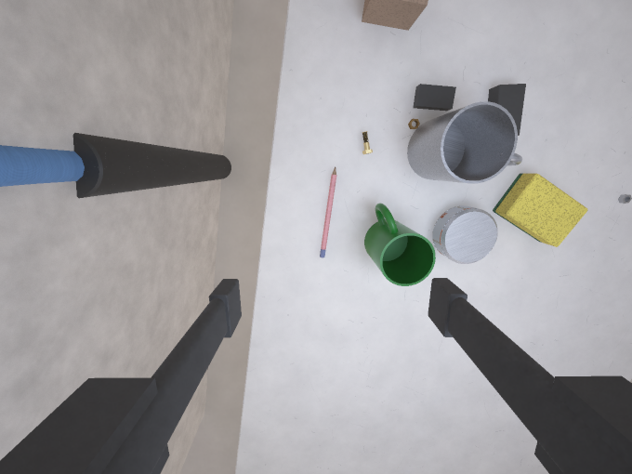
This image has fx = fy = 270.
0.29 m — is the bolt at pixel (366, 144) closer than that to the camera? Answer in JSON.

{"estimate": false}

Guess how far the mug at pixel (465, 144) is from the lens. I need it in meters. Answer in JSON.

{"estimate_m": 0.385}

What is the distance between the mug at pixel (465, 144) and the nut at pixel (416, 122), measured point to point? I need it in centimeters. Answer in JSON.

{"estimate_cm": 7.9}

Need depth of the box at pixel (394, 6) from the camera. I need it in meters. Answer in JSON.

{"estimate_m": 0.305}

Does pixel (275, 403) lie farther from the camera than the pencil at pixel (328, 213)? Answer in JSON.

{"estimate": true}

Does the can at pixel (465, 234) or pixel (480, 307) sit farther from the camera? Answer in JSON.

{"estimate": "pixel (480, 307)"}

